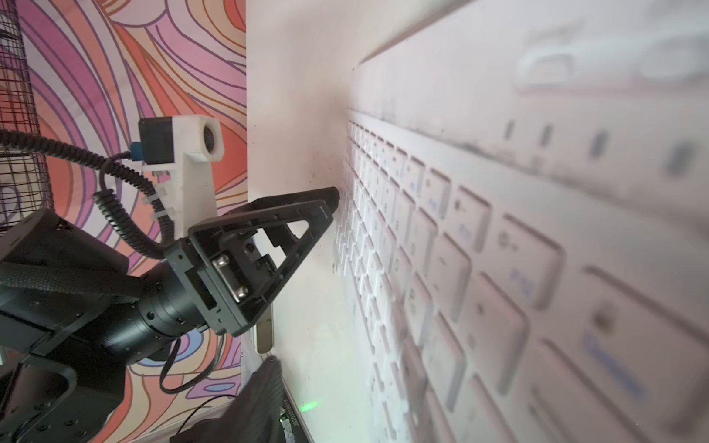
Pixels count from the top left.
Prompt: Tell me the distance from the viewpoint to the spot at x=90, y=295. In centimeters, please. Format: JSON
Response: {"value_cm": 20.1}

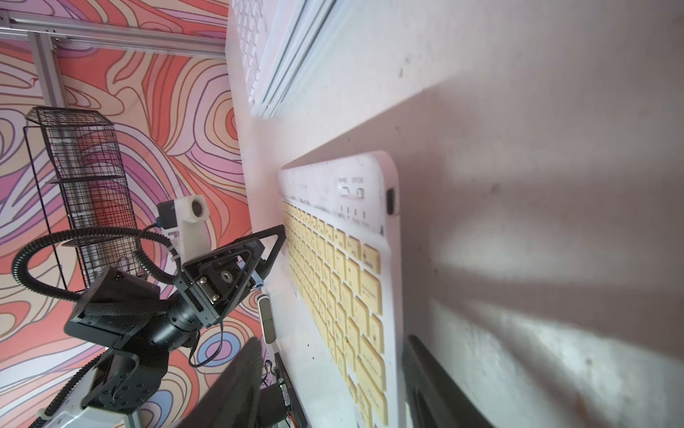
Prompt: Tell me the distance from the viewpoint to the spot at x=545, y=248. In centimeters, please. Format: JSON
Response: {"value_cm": 7.0}

